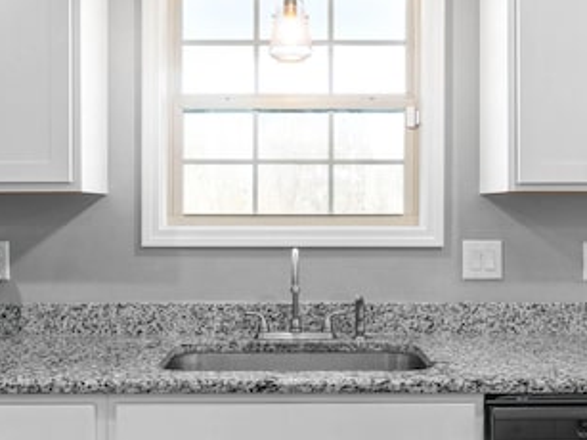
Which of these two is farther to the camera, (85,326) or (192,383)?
(85,326)

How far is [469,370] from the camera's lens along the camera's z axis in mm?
2011

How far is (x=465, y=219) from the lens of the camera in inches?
103

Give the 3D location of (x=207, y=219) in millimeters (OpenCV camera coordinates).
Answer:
(-294, -4, 2693)

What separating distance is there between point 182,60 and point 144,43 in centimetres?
15

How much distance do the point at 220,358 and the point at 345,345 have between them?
1.28 ft

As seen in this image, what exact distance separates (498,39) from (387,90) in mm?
452

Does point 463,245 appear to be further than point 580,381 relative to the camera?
Yes

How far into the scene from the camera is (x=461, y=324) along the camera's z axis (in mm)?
2582

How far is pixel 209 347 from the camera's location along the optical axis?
8.08ft

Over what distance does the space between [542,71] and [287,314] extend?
42.8 inches

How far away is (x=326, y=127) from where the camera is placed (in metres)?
2.70

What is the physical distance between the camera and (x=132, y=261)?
2.61 meters

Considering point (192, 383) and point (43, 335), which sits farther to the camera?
point (43, 335)

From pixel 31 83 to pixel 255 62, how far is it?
785 mm

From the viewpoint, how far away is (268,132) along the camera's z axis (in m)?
2.71

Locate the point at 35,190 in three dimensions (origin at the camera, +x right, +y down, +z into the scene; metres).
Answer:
(-0.74, -0.09, 2.27)

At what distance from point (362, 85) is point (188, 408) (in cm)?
130

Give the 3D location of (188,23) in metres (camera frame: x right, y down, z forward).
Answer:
(-0.36, -0.67, 2.70)

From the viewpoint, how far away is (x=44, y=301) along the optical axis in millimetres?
2602

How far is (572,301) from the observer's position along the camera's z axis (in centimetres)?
260
